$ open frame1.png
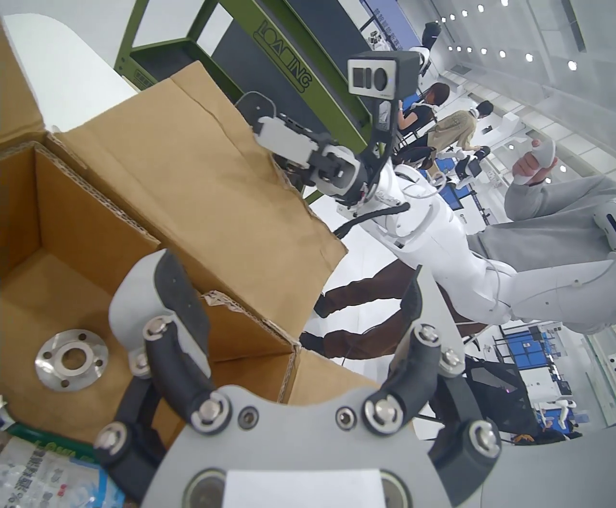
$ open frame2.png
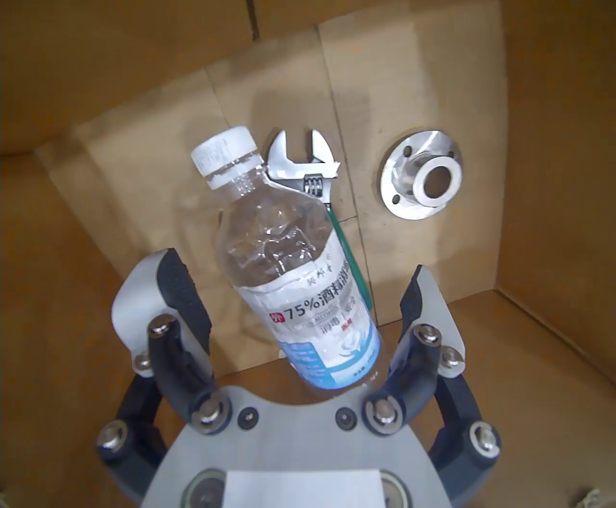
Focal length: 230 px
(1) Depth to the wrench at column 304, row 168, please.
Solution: 13.8 cm
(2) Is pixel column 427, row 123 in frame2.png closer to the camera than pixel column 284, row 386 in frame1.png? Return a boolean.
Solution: True
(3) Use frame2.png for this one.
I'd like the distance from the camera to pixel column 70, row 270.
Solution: 12.7 cm
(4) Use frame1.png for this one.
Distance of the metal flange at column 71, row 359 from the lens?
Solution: 20.2 cm
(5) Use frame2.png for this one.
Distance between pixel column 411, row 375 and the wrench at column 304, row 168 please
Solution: 11.8 cm
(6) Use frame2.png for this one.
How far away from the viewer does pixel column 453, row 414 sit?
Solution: 6.9 cm
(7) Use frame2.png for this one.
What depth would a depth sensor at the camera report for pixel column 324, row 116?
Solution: 13.5 cm
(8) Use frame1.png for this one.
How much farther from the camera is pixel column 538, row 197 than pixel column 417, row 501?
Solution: 61.2 cm
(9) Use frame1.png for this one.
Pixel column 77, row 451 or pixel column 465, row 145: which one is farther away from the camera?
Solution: Pixel column 465, row 145
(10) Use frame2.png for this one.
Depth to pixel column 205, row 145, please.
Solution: 9.8 cm
